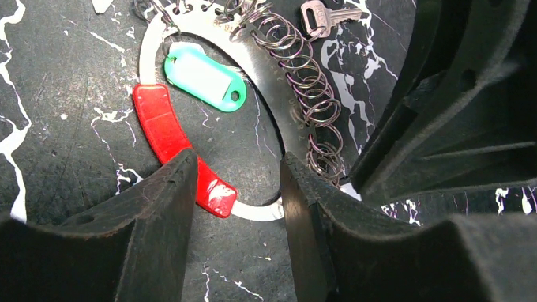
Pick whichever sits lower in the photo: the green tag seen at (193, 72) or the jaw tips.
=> The jaw tips.
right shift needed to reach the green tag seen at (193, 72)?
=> No.
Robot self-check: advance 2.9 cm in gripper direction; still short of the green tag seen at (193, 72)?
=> Yes.
